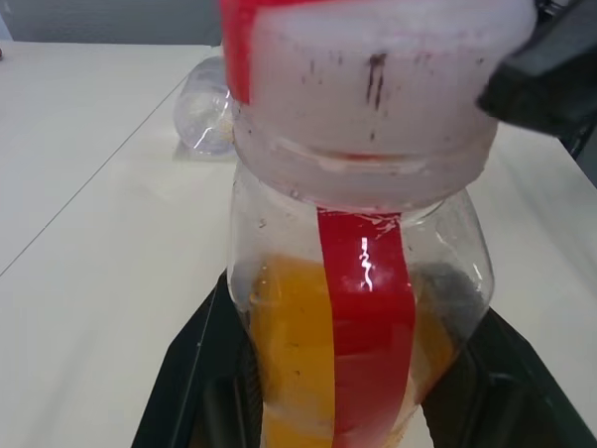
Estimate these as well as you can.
How far from the camera would you say the point at (27, 231) is? Answer: about 26.4 centimetres
which is nearer, the orange-yellow drink seen at (289, 357) or the point at (209, 158) Answer: the orange-yellow drink seen at (289, 357)
What depth does the camera see the point at (206, 312) at? Answer: about 6.8 centimetres
closest to cam between the point at (503, 199) and the point at (78, 335)? Answer: the point at (78, 335)
Say the depth of the point at (81, 193). Answer: about 29.7 centimetres
